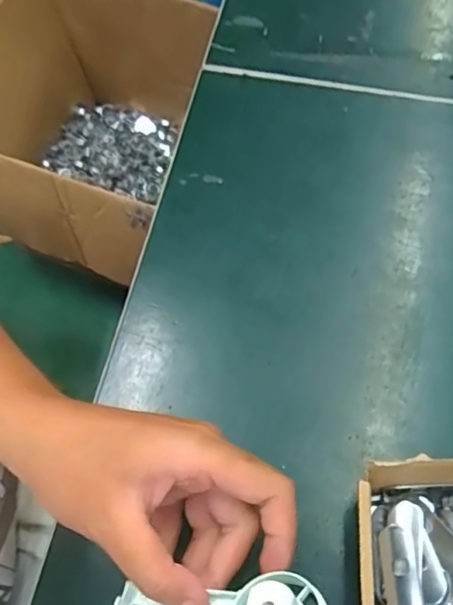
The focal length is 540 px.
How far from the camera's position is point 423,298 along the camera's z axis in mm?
348

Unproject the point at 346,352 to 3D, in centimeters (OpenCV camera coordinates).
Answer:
(7.7, 3.4, 33.4)

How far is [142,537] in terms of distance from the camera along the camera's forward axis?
8.43 inches

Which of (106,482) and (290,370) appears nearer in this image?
(106,482)

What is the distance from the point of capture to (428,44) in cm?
45.6

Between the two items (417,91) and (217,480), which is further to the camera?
(417,91)

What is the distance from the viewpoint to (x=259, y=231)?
390 millimetres

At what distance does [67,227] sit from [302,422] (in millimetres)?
827

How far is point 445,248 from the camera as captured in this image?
1.192 feet

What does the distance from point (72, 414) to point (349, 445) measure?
15.5 cm

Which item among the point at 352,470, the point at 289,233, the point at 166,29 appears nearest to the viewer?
the point at 352,470

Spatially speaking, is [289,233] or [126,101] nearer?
[289,233]

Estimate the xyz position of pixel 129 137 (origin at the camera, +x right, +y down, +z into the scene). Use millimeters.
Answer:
(-189, -329, 1360)

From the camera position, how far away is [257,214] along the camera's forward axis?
398mm

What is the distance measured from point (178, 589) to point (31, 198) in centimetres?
93.0

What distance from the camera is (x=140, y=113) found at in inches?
55.67

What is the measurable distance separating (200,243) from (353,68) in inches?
7.34

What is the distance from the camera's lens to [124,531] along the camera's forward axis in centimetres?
21.4

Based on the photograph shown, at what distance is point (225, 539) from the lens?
22.9 centimetres

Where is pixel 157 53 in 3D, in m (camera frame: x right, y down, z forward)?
(-0.114, -0.467, 1.276)

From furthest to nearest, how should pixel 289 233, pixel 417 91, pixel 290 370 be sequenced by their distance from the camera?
1. pixel 417 91
2. pixel 289 233
3. pixel 290 370

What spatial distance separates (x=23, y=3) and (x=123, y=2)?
0.21 metres

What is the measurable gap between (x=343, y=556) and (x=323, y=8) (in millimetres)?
427
